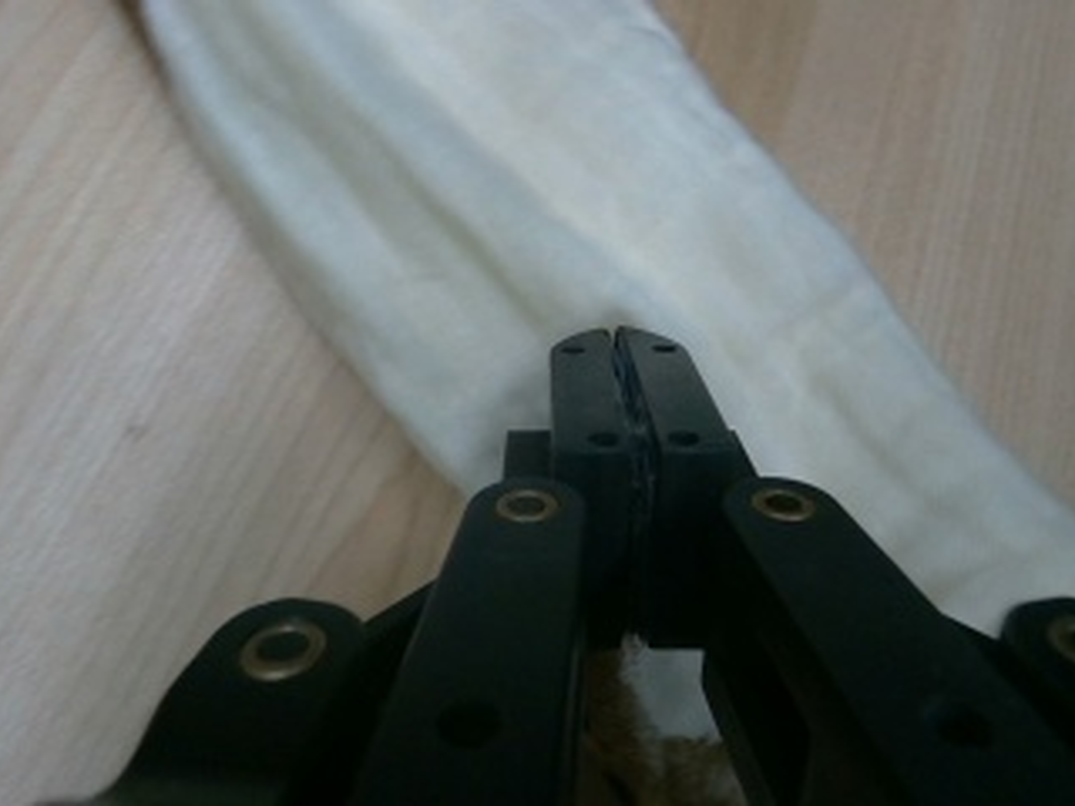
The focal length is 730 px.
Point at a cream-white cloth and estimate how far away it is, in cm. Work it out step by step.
Location: (505, 189)
Edge pixels: (435, 458), (778, 171)
Apparent span = sqrt((778 - 435)^2 + (458 - 171)^2) = 447 px
Real span ≈ 6.9 cm
Distance = focal length * real span / apparent span = 730 * 6.9 / 447 = 11.3 cm
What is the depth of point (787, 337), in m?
0.104
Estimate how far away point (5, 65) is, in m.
0.116
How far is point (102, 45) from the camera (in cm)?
11.9
